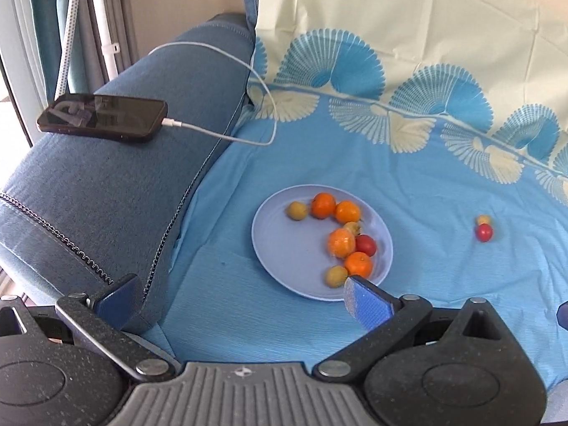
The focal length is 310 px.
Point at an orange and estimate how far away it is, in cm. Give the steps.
Location: (322, 208)
Opposite edges: (322, 219), (324, 192)
Apparent size = sqrt((324 - 322)^2 + (219 - 192)^2) = 27 px
Physical size: about 3.8 cm
Depth = focal length * physical size / apparent size = 310 * 3.8 / 27 = 43.6 cm
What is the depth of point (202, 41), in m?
0.546
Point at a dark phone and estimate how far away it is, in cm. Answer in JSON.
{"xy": [102, 116], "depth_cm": 31.8}
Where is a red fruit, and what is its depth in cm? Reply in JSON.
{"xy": [366, 244], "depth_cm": 38.2}
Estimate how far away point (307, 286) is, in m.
0.357
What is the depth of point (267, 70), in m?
0.638
